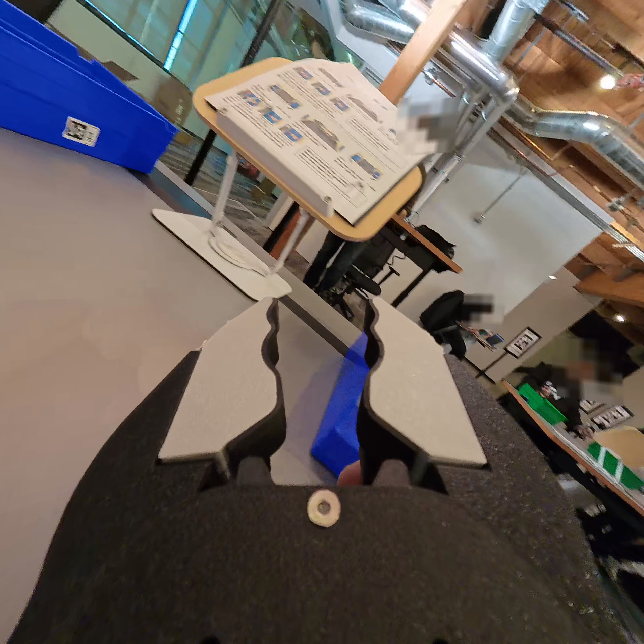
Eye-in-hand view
farther from camera: point column 392, row 386 or the tag at column 82, row 132?

The tag at column 82, row 132

Is it the case that point column 588, row 53 is closer to the camera than the instruction sheet at column 307, row 146? Answer yes or no.

No

Okay, how far behind point column 303, row 578 does point column 291, row 224 sit?

Approximately 2711 mm

Find the distance between point column 26, row 406 and the camera.

Approximately 144 mm

What distance is point column 142, row 143 from the camera at?

Approximately 470 mm

depth of point column 358, row 319

Approximately 3614 mm

